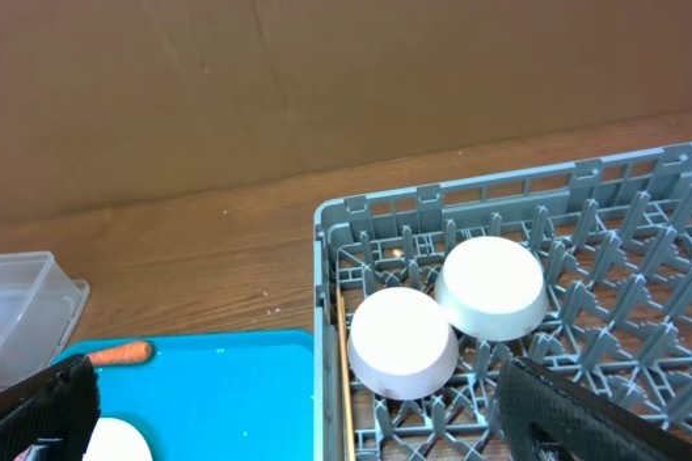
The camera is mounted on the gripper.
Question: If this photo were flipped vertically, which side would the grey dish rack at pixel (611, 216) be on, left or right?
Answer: Right

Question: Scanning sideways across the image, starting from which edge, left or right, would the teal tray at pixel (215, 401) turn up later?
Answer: Right

